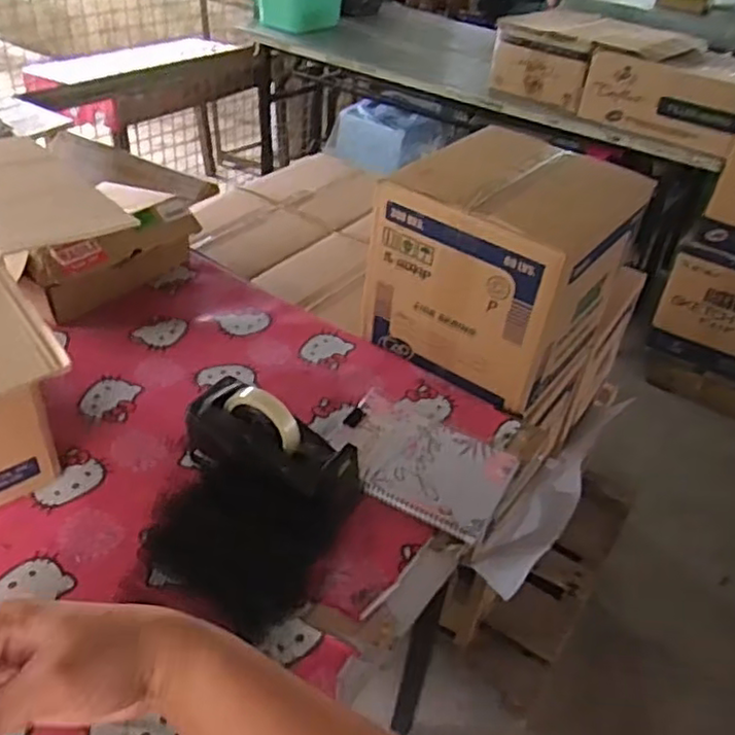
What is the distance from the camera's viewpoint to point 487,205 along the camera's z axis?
84.5 centimetres

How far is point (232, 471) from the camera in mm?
743

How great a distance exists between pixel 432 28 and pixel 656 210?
1094 millimetres

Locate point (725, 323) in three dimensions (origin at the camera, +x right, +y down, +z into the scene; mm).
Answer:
(992, -121, 1882)

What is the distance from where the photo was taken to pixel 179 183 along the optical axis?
200.9 cm

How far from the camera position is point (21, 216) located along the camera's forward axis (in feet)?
2.304

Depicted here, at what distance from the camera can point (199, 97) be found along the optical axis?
248.0cm

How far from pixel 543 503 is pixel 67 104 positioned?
6.349 feet

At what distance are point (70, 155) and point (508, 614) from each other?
1.704 meters

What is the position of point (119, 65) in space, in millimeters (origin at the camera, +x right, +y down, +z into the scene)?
(-809, -987, 2217)

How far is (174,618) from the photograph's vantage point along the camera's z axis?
36.0 cm

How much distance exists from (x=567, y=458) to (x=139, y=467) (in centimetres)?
82.1

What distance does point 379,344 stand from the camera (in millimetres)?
1031

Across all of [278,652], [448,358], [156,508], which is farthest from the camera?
[448,358]

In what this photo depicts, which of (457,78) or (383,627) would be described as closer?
(383,627)

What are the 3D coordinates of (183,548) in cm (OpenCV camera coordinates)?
(-19.4, 19.0, 71.5)

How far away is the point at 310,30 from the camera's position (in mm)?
2495

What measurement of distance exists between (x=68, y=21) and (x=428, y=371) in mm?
1751

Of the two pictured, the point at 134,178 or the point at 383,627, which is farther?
the point at 134,178

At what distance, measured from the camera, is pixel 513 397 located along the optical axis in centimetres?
92.9

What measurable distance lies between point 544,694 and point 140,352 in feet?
3.351

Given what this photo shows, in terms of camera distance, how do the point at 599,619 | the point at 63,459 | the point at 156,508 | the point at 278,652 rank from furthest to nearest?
the point at 599,619 > the point at 63,459 > the point at 156,508 > the point at 278,652
